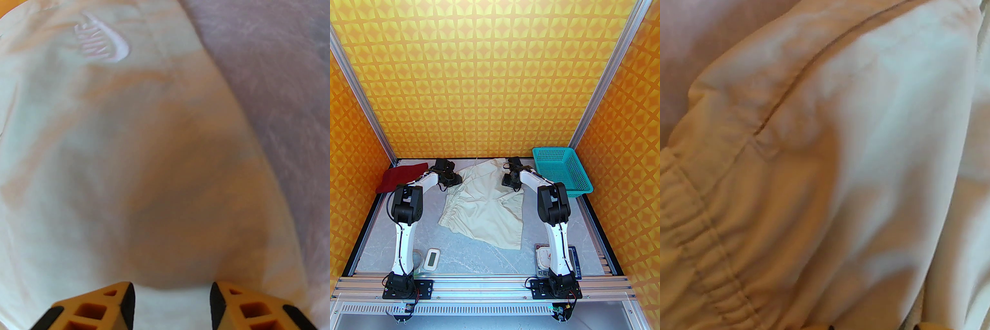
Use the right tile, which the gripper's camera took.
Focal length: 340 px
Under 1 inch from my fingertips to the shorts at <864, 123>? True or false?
false
